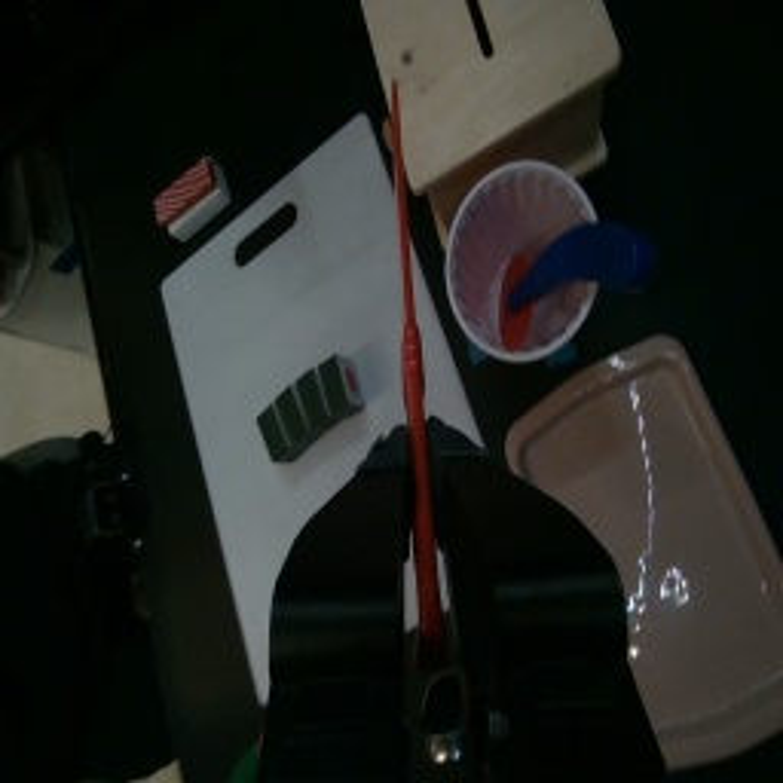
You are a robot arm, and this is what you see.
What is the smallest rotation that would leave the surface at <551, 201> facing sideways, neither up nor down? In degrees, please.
About 9 deg.
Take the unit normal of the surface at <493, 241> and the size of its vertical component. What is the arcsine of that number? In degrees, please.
About 13 deg.
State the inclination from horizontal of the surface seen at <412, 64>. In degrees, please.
About 2 deg.
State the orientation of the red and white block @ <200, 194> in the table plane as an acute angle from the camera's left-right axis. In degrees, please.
About 24 deg.
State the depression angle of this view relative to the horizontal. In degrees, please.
About 70 deg.
